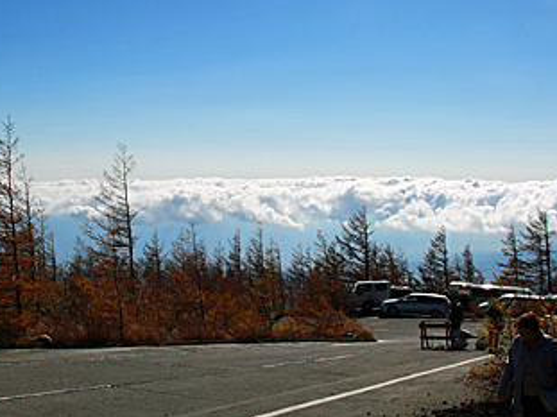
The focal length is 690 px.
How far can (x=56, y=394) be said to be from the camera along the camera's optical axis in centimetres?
986

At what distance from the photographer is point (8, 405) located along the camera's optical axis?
8814 mm

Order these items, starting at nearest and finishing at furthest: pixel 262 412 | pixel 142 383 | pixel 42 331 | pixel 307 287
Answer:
pixel 262 412 < pixel 142 383 < pixel 42 331 < pixel 307 287

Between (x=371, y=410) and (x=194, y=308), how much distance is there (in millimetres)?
20714

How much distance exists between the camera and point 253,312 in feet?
92.9

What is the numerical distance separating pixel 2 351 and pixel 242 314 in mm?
13370

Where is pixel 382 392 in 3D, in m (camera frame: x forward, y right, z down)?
(12.14, 1.81, 3.23)

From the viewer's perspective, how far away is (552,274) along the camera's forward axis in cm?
7338

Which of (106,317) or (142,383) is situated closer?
(142,383)

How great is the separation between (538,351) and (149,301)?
2168 centimetres

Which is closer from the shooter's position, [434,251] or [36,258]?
[36,258]

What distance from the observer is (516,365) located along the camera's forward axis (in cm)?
661

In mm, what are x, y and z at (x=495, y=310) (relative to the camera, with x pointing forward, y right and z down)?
(11294, 3489, 1654)

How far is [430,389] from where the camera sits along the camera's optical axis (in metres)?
12.7

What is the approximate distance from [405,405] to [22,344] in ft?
37.7

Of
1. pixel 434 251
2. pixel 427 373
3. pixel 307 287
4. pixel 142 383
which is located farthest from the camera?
pixel 434 251

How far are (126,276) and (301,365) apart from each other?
14.9m

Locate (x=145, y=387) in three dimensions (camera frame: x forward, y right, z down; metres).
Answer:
(11.08, -2.14, 2.90)

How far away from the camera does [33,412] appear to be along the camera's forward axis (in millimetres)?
8479

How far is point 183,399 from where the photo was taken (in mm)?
10175

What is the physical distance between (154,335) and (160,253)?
25609 millimetres

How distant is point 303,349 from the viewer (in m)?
21.4

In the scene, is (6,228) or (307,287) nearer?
(6,228)
